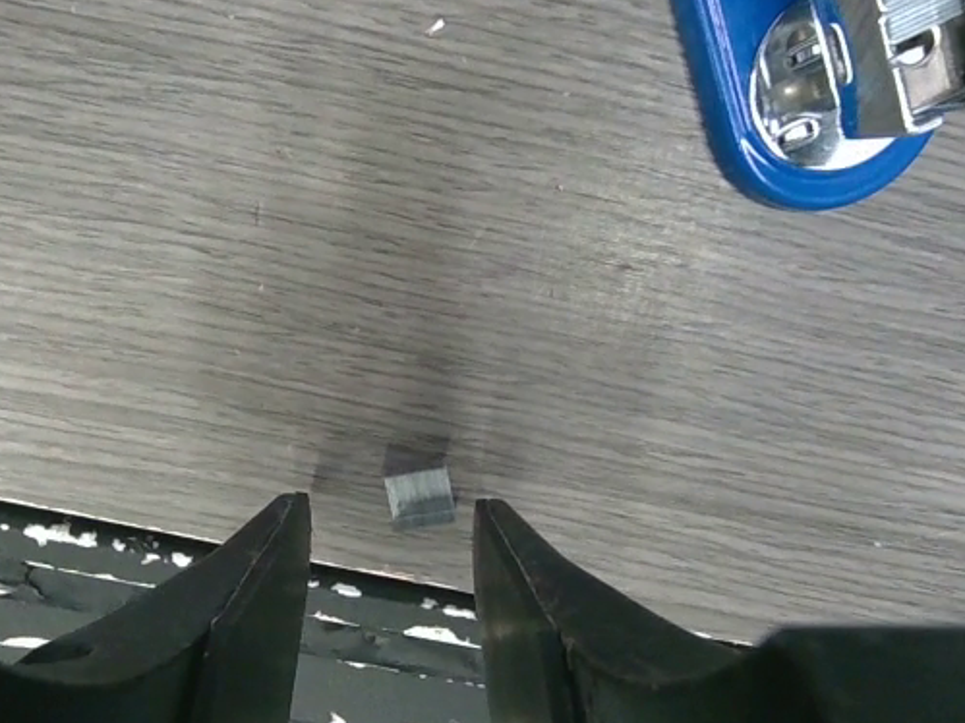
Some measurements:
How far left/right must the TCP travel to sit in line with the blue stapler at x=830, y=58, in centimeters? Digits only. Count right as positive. +6.3
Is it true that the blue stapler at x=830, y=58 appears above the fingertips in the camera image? yes
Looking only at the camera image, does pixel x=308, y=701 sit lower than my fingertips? yes
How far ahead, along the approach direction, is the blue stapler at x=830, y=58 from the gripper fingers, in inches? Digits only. 1.0
